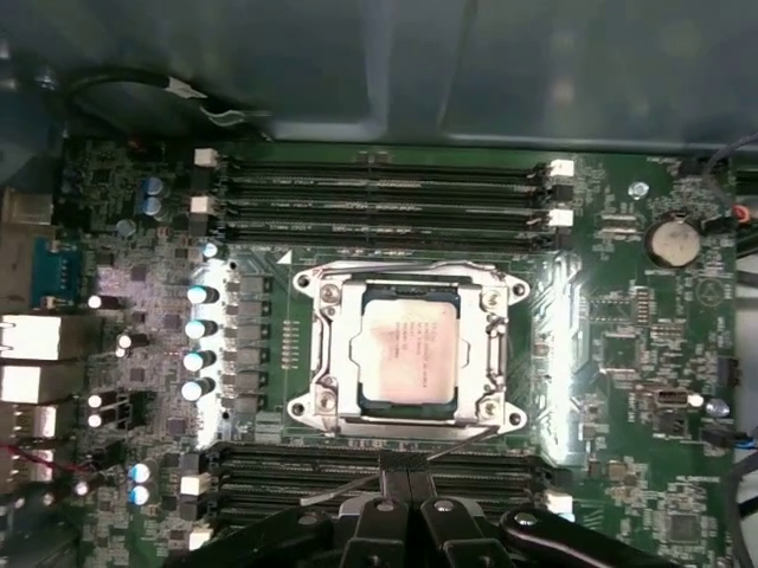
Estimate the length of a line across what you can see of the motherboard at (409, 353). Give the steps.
Real size ≈ 28.0 cm
Edge pixels: (97, 353), (732, 353)
Apparent size = 732 - 97 = 635 px
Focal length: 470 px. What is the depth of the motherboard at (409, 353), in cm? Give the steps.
Distance = focal length * real size / apparent size = 470 * 28.0 / 635 = 20.7 cm
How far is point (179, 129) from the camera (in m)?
0.203
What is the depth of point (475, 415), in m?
0.197
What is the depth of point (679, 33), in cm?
12.4
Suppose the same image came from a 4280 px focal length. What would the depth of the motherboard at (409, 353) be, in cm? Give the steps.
Distance = focal length * real size / apparent size = 4280 * 28.0 / 635 = 188.7 cm
